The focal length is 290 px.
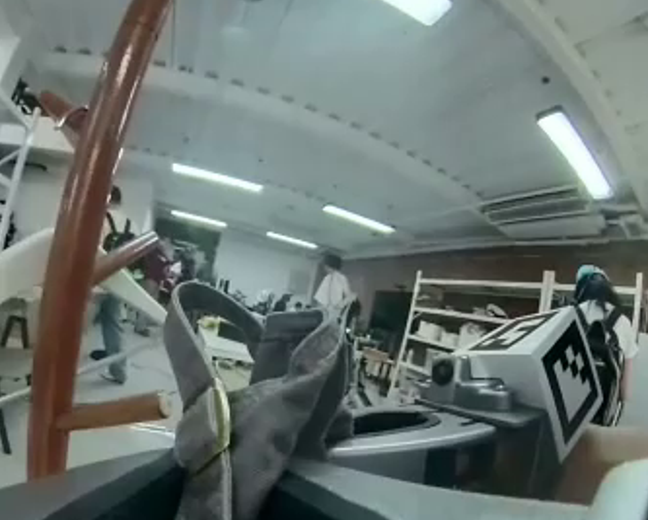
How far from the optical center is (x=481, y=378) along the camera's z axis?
0.191 m

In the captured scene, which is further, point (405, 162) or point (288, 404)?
point (405, 162)

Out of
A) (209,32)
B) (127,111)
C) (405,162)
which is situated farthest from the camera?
(405,162)

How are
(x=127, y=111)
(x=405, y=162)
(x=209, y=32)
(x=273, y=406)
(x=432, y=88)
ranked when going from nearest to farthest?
(x=273, y=406) → (x=127, y=111) → (x=209, y=32) → (x=432, y=88) → (x=405, y=162)

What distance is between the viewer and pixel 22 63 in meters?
1.290

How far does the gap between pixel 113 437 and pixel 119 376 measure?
97.5cm

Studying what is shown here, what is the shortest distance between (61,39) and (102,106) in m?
3.007

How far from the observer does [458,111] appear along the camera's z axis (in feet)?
8.365

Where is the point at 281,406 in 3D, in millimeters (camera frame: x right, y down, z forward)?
(-11, 44, 82)

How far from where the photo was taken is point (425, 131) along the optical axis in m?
2.927

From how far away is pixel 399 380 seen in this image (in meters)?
4.132

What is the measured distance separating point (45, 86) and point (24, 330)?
2.500 meters

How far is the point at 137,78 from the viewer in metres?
0.171

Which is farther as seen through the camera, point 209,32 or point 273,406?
point 209,32

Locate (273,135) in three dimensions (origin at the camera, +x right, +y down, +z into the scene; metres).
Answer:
(-0.484, -1.366, 3.139)

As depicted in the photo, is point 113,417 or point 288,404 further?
point 113,417

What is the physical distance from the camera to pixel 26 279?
12.3 cm

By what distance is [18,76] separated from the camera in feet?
4.252

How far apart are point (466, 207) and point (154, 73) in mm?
3819

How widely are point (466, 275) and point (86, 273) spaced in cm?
526.1

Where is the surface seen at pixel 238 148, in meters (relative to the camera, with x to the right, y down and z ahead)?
(-0.980, -1.401, 3.487)

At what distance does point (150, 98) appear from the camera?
2440mm

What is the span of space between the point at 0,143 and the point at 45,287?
17.440 ft
